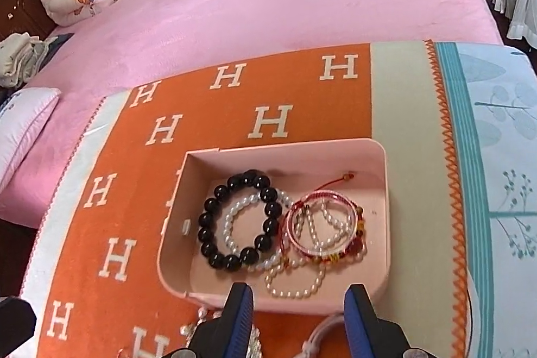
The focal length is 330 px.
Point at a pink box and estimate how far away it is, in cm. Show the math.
Pixel: (296, 167)
Edges: (161, 234), (388, 224)
Apparent span = √((388 − 161)² + (234 − 224)²) = 227 px
Real span ≈ 18.8 cm
Depth = focal length × real span / apparent span = 330 × 18.8 / 227 = 27.3 cm
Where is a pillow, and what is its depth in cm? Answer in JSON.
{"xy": [18, 133], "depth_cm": 72.3}
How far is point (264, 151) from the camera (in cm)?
27.9
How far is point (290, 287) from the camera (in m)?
0.262
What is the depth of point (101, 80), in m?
0.812
